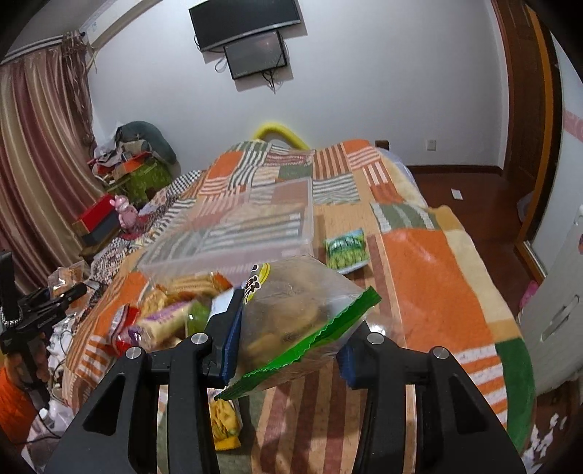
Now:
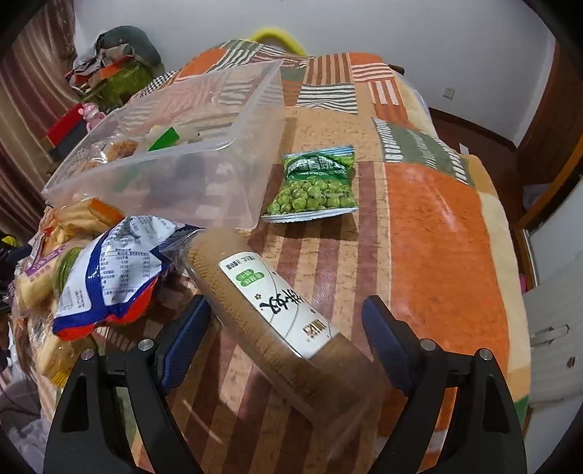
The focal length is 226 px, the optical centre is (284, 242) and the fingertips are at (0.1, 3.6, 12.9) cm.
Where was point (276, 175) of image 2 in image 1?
[321, 253]
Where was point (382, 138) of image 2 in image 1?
[377, 218]
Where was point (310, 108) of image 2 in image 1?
[328, 205]
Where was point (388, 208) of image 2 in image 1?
[387, 258]
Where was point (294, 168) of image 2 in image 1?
[334, 248]
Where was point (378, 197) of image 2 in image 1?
[380, 254]
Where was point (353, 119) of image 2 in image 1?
[358, 207]
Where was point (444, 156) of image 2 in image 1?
[417, 217]
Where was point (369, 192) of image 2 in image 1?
[375, 252]
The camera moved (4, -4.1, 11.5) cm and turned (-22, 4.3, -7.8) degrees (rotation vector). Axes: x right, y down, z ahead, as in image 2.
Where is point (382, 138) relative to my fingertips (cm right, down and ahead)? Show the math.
Same point in image 1: (377, 218)
Lens distortion: too large to triangulate
Estimated depth ≈ 17.0 cm
Right of the camera ≈ 8.6 cm
Down from the camera ≈ -9.1 cm
Offset = (right, down, depth) − fingertips = (8.6, -9.1, 17.0) − (0.1, 3.6, 12.9) = (8.5, -12.7, 4.1) cm
Between the fingers? no
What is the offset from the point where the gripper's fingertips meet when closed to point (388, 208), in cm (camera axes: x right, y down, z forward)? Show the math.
Same point in image 1: (387, 258)
Lens distortion: too large to triangulate
Estimated depth ≈ 13.7 cm
Right of the camera ≈ 6.9 cm
Down from the camera ≈ -2.2 cm
Offset = (right, down, depth) − fingertips = (6.9, -2.2, 13.7) − (0.1, 3.6, 12.9) = (6.8, -5.8, 0.8) cm
Between the fingers? no
